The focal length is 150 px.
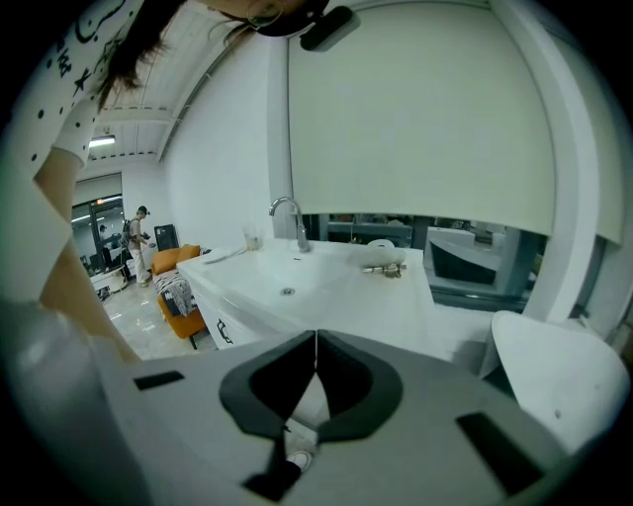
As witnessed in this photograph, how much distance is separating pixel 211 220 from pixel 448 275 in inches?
89.16

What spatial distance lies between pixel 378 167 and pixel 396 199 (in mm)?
181

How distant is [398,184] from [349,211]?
0.286 m

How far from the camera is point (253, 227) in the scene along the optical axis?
0.835 m

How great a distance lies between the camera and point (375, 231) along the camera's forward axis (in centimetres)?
128.6

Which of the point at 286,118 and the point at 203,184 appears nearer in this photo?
the point at 286,118

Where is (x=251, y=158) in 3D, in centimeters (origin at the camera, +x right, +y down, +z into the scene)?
(-41.4, -60.2, 79.8)

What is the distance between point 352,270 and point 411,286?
0.216 m

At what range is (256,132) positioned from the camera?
2.375 ft

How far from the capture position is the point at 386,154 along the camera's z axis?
608 millimetres

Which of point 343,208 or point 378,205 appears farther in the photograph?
point 343,208

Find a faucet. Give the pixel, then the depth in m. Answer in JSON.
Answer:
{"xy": [303, 240], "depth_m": 0.649}

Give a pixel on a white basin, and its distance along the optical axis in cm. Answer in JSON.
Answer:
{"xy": [288, 283], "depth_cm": 61.0}

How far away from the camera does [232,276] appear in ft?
2.138

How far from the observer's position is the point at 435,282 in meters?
0.947

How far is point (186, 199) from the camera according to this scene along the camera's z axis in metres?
1.570

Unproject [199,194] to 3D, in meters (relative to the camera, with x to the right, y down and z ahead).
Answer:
(-1.282, -0.652, 1.301)

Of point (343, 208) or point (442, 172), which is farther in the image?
point (343, 208)

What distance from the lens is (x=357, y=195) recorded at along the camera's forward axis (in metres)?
0.743
